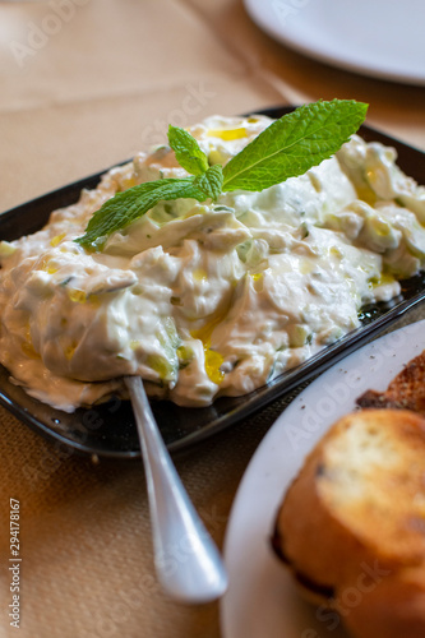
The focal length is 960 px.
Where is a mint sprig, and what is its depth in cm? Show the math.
Location: (241, 171)
Edges: (75, 240), (366, 110)
Apparent span = sqrt((366 - 75)**2 + (240 - 110)**2) = 319 px
Actual span ~ 8.9 cm
Depth = focal length * actual span / apparent span = 960 * 8.9 / 319 = 26.8 cm
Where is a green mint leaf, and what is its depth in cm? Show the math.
Location: (294, 144)
Edges: (223, 185), (366, 105)
Apparent span = sqrt((366 - 223)**2 + (185 - 105)**2) = 164 px
Actual span ~ 4.6 cm
Depth = focal length * actual span / apparent span = 960 * 4.6 / 164 = 26.9 cm
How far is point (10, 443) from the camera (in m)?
0.253
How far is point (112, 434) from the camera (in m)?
0.237
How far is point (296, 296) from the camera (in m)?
0.256
